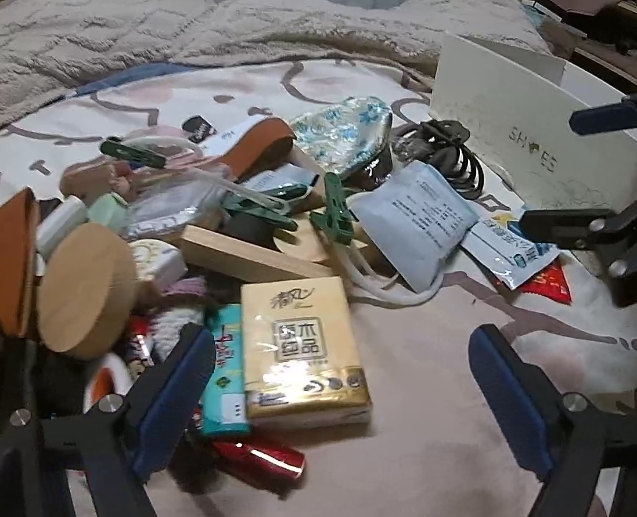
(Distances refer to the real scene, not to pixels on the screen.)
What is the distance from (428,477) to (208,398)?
0.331 feet

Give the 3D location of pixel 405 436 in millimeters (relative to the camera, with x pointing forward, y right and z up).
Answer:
(144, 38, -81)

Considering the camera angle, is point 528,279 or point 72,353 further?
point 528,279

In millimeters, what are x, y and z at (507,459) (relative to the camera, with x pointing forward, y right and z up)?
(131, 86, -96)

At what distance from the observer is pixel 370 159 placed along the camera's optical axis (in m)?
0.26

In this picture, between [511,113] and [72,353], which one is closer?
[72,353]

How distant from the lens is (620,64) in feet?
2.61

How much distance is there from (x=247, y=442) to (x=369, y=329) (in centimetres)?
8.5

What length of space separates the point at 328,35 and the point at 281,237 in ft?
1.28

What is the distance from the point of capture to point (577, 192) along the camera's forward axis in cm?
22.9

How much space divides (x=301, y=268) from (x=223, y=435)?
0.09 meters

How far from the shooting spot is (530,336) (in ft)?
0.60

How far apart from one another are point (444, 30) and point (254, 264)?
52.8cm

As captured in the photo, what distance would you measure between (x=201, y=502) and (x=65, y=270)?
0.12m

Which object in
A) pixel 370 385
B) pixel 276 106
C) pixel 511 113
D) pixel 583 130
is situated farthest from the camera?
pixel 276 106

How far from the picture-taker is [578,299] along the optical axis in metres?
0.20

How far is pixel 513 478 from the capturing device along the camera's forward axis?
0.404 ft

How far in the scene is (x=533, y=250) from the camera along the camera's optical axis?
0.22 m

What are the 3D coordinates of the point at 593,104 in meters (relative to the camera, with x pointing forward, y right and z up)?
(0.374, 0.405, 0.220)

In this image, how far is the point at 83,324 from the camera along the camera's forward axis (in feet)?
0.41

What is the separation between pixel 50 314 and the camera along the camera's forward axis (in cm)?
13.4

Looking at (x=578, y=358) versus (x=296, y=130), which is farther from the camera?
(x=296, y=130)

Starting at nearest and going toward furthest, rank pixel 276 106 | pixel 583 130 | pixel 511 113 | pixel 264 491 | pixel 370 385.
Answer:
pixel 264 491 < pixel 370 385 < pixel 583 130 < pixel 511 113 < pixel 276 106
